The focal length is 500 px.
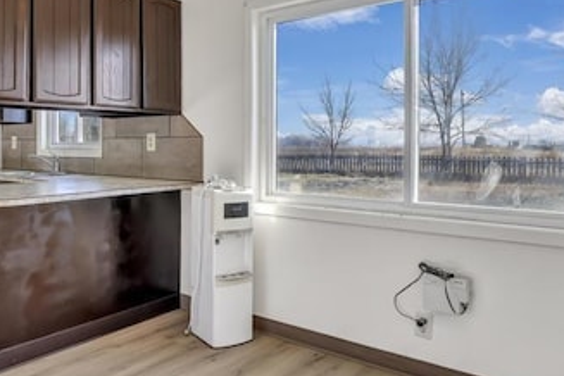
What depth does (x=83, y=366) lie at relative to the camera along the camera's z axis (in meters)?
2.64

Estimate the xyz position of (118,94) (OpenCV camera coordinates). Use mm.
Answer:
(-1092, -624, 3151)

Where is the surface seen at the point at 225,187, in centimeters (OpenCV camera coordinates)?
(-36, -1, 306)

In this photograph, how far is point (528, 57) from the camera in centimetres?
248

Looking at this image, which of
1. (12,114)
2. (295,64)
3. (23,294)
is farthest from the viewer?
(12,114)

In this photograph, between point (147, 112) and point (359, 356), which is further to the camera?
point (147, 112)

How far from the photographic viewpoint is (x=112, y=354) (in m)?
2.81

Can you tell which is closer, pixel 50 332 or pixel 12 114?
pixel 50 332

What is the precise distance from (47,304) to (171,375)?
2.74 feet

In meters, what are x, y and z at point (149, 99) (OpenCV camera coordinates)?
(-0.93, -0.62, 3.35)

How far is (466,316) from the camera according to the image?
2.59 meters

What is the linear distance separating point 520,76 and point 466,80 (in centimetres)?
23

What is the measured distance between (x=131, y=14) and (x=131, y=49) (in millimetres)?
230

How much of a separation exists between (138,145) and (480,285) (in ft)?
8.25

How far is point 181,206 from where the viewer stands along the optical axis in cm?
361

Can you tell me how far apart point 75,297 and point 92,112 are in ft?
4.58

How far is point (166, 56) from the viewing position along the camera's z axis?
136 inches

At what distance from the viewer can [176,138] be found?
357 centimetres

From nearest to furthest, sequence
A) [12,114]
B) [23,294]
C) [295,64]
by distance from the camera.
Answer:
[23,294]
[295,64]
[12,114]

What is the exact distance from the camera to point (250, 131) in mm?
3218

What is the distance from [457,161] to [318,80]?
3.10 feet

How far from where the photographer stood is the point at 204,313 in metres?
3.05
